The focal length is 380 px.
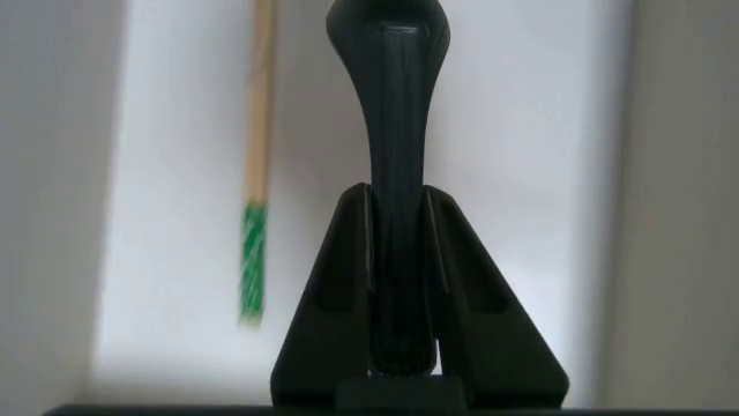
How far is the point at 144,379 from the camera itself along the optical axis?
24.0 centimetres

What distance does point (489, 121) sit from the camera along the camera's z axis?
25.6 centimetres

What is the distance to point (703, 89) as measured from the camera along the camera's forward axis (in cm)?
18.8

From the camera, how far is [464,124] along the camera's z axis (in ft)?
0.837

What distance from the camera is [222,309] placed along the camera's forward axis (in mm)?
241

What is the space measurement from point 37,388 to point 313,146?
0.657 ft

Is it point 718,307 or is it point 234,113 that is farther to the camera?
point 234,113

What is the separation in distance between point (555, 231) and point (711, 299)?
0.089m

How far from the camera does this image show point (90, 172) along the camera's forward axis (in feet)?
0.726

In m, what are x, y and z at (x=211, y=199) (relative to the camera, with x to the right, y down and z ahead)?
(-0.100, -0.005, 0.243)

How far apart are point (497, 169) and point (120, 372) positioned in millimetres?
278

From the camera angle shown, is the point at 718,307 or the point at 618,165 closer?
the point at 718,307

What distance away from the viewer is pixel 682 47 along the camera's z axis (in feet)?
0.664

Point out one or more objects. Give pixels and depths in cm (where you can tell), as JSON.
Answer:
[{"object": "utensil", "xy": [392, 104]}, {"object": "chopsticks", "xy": [255, 173], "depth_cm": 24.0}]

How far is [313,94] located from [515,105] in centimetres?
13.6

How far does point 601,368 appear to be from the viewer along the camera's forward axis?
0.238 meters

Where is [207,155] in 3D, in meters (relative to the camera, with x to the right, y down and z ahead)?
(-0.103, -0.033, 0.243)
